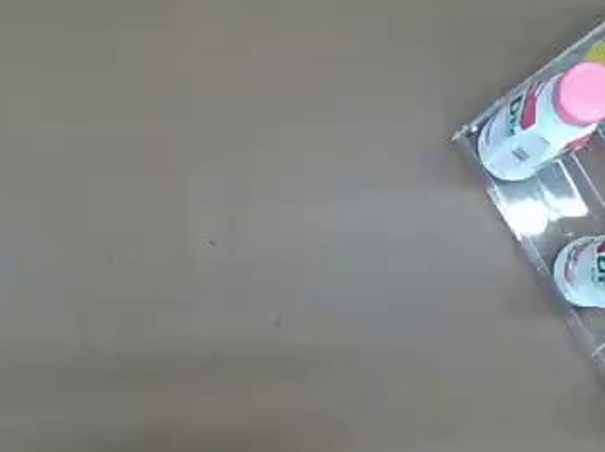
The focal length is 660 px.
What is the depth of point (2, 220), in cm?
64.2
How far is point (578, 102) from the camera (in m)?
0.42
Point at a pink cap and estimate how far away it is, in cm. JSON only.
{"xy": [587, 92], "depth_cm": 42.0}
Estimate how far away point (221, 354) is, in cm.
64.3
